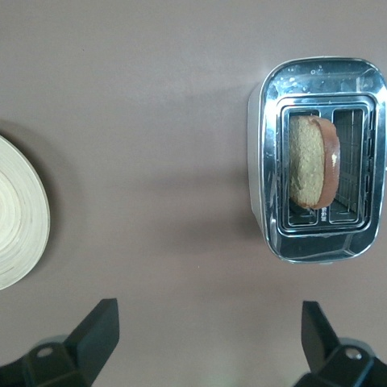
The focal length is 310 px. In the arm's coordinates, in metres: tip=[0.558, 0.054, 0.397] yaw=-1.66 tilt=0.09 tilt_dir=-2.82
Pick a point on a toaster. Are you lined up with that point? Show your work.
Toaster: at (321, 81)
Going straight down, the gripper lands at: (217, 184)
Offset right in the image ≈ 0.121 m
Offset up in the image ≈ 0.146 m
Image right, in the arm's axes = (cos(yaw), sin(yaw)) = (cos(-1.66), sin(-1.66)) = (-0.089, -0.996)
Image up, in the arm's axes = (-sin(yaw), cos(yaw)) = (0.996, -0.089)
Move = offset right · image right + offset up · image up = 0.121 · (-0.089, -0.996) + 0.146 · (0.996, -0.089) = (0.135, -0.134) m
Target = tip + move = (0.558, 0.054) + (0.135, -0.134) = (0.693, -0.080) m
Length of the move = √(0.135² + (-0.134)²) = 0.190 m
Lined up (within 0.02 m)? 0.190 ≥ 0.02, so no
